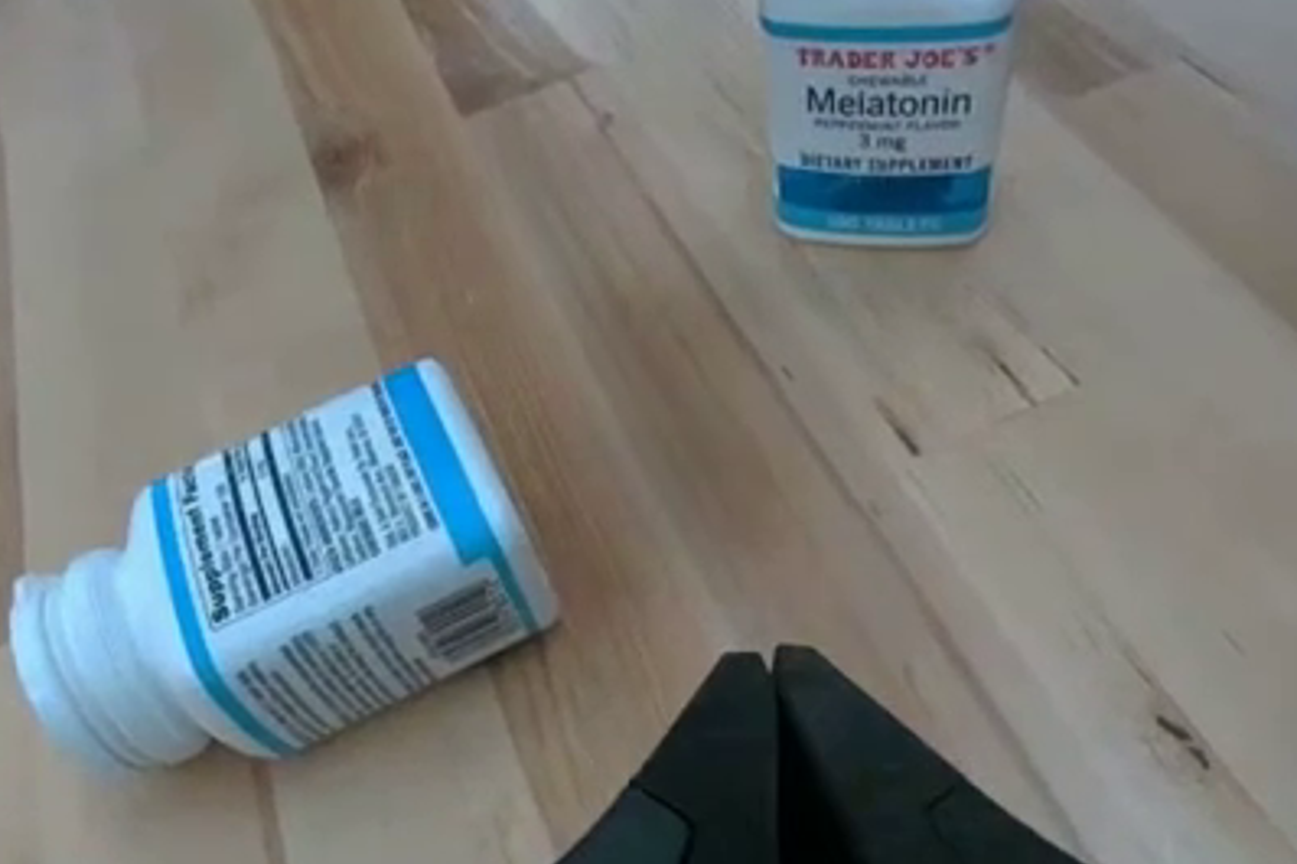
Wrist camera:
[request] Need to know how long the white bottle near 320,578 is before moving on. Report lengths in millimetres.
[reply] 84
[request] How wide is the white bottle near 320,578, so I know how far to open the claw in millimetres?
[reply] 53
[request] how far away is the white bottle near 320,578 from the camera in this shot
Report lengths in millimetres.
[reply] 169
